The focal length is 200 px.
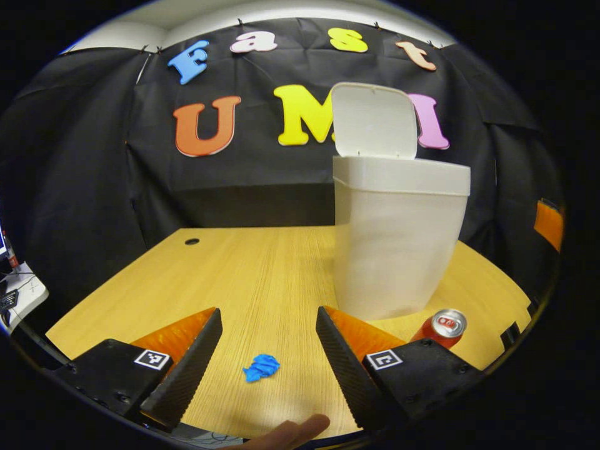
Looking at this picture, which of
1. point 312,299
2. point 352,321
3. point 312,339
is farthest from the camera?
point 312,299

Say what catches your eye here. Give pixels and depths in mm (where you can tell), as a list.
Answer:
- red pop can (441, 326)
- wooden desk (262, 275): 410 mm
- small crumpled blue paper (260, 366): 192 mm
- small white side table (30, 295)
- white bin (397, 237): 223 mm

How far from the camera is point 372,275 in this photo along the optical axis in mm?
249

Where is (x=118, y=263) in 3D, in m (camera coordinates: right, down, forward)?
(-0.784, 0.190, 0.586)

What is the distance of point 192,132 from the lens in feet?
2.060

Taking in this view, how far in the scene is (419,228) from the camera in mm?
215

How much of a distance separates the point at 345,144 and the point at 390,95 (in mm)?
189

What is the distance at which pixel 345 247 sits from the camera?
0.900 ft

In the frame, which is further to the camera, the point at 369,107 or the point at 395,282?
the point at 369,107

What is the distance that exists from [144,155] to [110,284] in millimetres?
631

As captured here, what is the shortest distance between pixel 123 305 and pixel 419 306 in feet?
1.839

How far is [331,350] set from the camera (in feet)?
0.335

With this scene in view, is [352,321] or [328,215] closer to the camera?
[352,321]

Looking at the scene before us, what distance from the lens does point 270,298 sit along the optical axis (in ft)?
1.113

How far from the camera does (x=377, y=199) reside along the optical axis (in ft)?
0.676

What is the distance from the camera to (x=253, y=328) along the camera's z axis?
26.5 cm

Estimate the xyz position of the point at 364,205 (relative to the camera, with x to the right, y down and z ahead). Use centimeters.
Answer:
(7.2, -2.4, 21.5)

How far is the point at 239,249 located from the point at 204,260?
107mm
